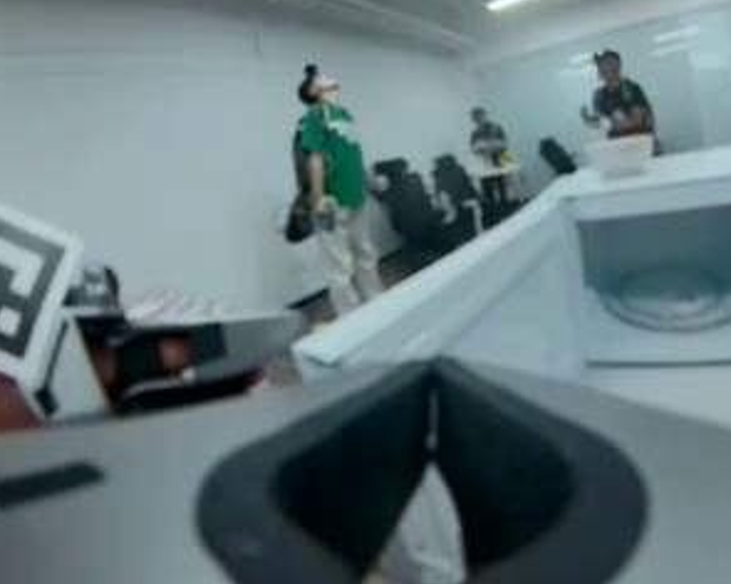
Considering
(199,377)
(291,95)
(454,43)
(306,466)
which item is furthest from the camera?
(454,43)

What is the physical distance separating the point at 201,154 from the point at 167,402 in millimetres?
3021

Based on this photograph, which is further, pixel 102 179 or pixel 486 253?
pixel 102 179

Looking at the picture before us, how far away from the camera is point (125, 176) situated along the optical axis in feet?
7.895

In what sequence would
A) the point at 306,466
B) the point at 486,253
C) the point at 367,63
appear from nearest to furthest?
the point at 306,466, the point at 486,253, the point at 367,63

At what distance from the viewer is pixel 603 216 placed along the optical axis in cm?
38.0

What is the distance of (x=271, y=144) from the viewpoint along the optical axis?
122.48 inches

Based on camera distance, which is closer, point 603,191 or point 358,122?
point 603,191

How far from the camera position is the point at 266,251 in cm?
321.2

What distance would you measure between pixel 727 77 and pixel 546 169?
9.285 feet

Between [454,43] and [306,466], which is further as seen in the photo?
[454,43]

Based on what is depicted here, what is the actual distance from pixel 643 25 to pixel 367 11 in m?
3.674

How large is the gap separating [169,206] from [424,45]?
3.929 meters

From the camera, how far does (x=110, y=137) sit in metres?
2.285

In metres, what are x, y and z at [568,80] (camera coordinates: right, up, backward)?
(2.814, 2.843, -4.078)

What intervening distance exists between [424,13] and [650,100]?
329.5 cm

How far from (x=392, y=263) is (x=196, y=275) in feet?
6.364

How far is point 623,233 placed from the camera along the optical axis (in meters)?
0.574

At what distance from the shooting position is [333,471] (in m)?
0.084

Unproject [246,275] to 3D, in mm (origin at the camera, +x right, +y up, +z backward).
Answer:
(-978, 108, -3117)

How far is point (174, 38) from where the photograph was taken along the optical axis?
2395mm

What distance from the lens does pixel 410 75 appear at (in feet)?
13.644

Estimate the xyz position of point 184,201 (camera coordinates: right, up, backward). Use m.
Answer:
(-1.390, 0.619, -2.714)
